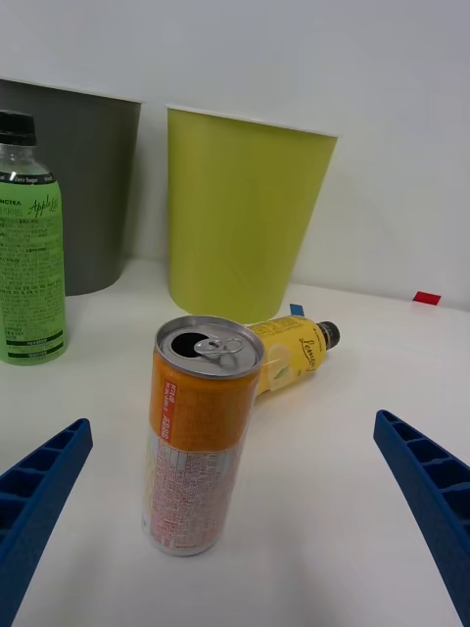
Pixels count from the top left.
[request] From the camera's perspective, is 'to the right of the yellow bottle at (291, 349)' a wrong description of where the green bottle at (31, 256) is?
[reply] Yes.
[request] To centre the gray bin at (92, 151) in the frame, would a right or left pan of the camera help?
[reply] Left.
[request] Should a centred tool travel towards or away from the right side of the frame to grab the gray bin at (92, 151)?
[reply] Away from.
[request] If you flipped this picture across its horizontal axis, on which side of the green bottle at (31, 256) would the yellow bottle at (291, 349) be: right or left?
[reply] Right.
